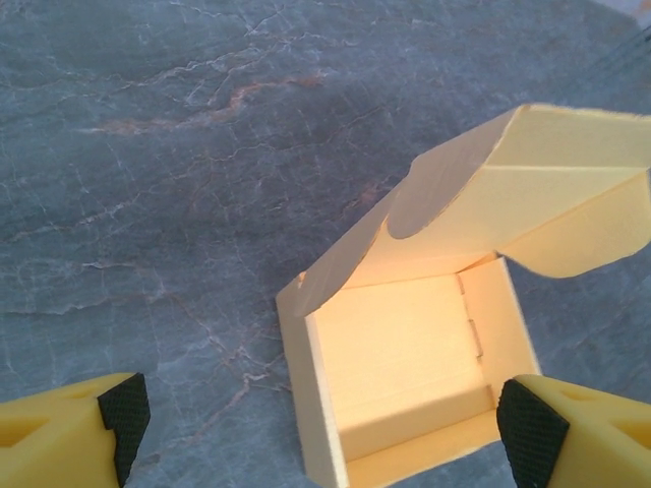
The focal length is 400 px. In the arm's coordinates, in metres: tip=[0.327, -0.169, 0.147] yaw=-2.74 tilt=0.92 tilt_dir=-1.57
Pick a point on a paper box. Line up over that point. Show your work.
Paper box: pixel (406, 355)
Going straight down, the gripper lands at: (211, 396)
Gap right in the image: about 0.123 m
Gap up in the image: about 0.025 m
Image right, in the arm's axes = (cos(yaw), sin(yaw)) = (cos(-2.74), sin(-2.74)) = (-0.920, -0.391)
Image up, in the arm's axes = (-sin(yaw), cos(yaw)) = (0.391, -0.920)
Move = gap right * image right + gap up * image up = 0.123 * (-0.920, -0.391) + 0.025 * (0.391, -0.920) = (-0.103, -0.071) m
New position = tip + move = (0.327, -0.169) + (-0.103, -0.071) = (0.224, -0.240) m
Distance to move = sqrt((-0.103)^2 + (-0.071)^2) = 0.125 m
Lined up to begin with (within 0.02 m)? 0.125 >= 0.02, so no
